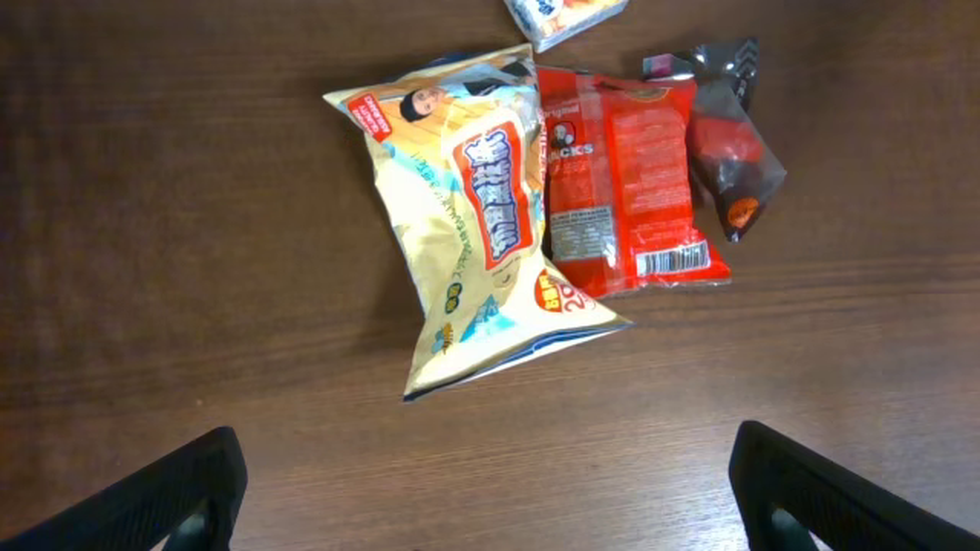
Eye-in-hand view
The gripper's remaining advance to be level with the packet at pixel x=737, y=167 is 0.257 m.
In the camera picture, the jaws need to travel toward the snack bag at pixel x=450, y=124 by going up.
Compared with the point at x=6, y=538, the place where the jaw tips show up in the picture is higher.
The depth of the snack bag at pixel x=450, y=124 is 0.285 m.
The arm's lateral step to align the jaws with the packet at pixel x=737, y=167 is 0.163 m to the right.
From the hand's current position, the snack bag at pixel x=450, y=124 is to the left.
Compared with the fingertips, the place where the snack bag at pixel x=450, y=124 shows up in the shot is higher.
